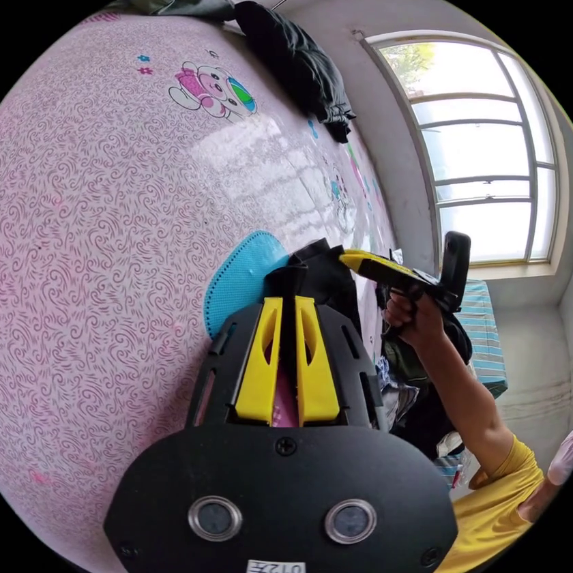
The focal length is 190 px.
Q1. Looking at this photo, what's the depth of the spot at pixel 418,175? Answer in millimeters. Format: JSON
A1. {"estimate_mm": 1353}

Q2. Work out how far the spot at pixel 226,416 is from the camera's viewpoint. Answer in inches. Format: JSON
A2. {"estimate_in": 2}

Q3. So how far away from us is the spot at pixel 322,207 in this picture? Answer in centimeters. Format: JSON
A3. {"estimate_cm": 34}

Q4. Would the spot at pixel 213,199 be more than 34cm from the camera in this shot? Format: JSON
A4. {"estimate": false}

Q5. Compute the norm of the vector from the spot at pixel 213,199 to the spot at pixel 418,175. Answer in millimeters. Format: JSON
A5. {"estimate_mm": 1992}

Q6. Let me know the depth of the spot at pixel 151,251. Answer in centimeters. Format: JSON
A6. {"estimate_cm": 11}

